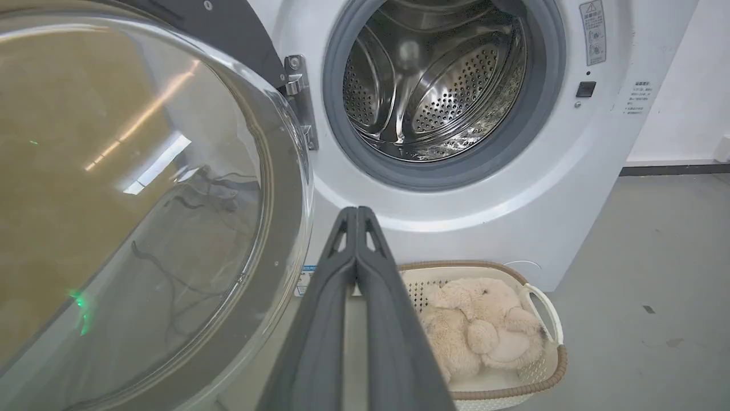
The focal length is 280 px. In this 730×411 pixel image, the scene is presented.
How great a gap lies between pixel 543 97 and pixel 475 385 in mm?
489

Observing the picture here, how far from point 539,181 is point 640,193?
0.827 m

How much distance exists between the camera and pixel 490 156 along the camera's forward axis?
18.45 inches

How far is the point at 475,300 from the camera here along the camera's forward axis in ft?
1.678

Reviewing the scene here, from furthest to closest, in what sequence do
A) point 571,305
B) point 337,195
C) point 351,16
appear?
point 571,305 > point 337,195 > point 351,16

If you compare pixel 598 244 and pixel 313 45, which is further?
pixel 598 244

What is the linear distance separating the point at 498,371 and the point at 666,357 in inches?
15.24

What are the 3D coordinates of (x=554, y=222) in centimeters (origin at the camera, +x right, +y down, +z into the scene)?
(35.9, 4.4, 51.3)

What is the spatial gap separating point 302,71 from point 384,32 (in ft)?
1.324

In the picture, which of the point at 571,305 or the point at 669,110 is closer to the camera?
the point at 571,305

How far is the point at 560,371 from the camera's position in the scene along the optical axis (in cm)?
38.8

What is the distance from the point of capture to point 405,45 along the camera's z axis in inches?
27.87

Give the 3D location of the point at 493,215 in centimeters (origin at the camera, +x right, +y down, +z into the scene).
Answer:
(24.3, 3.1, 51.3)

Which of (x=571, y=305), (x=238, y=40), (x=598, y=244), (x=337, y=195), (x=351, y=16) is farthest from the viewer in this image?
(x=598, y=244)

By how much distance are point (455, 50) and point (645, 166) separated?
914 millimetres

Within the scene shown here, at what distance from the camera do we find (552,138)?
43.8cm

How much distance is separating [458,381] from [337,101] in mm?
514

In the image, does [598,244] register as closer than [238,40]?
No

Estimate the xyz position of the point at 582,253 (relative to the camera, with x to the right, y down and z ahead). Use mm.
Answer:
(611, 152, 755)

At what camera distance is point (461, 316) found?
514mm

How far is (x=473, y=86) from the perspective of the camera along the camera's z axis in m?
0.738

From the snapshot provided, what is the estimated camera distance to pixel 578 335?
1.907 feet

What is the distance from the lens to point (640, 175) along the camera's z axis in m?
1.020
